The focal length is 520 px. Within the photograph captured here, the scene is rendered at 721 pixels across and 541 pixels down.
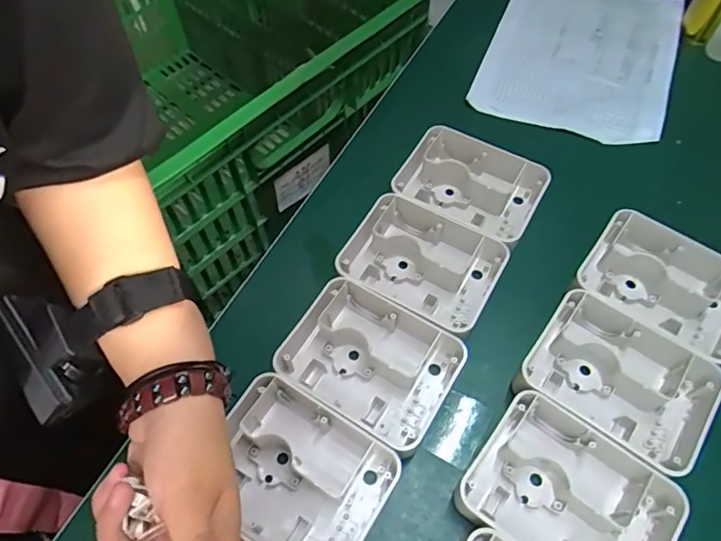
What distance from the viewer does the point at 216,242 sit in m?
0.59

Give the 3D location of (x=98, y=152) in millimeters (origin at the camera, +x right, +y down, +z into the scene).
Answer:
(-140, -63, 278)

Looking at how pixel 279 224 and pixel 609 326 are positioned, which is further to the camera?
pixel 279 224

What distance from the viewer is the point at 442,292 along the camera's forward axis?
1.511 feet

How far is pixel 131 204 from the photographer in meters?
0.31

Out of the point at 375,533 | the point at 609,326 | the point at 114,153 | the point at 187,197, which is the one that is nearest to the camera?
the point at 114,153

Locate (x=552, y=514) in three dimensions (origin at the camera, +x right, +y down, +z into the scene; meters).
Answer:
(0.136, 0.172, 0.368)

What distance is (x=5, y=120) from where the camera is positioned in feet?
0.75

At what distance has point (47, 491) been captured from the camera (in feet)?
1.29

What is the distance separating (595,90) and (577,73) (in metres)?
0.03

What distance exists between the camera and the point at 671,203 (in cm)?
68.0

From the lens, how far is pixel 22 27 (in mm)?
204

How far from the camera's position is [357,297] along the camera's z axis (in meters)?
0.44

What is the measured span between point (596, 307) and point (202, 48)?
962mm

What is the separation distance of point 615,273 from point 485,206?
0.424 feet

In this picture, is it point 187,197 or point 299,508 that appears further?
point 187,197

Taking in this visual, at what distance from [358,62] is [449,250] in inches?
9.10

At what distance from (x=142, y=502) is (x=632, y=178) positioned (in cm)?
67.9

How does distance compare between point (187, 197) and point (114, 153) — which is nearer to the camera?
point (114, 153)

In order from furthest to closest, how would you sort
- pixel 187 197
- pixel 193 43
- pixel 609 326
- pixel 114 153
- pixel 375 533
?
pixel 193 43
pixel 187 197
pixel 609 326
pixel 375 533
pixel 114 153

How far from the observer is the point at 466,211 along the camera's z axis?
50.4 centimetres

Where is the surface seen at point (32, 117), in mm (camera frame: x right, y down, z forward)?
(-150, -70, 238)

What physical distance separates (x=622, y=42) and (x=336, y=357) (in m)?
0.49
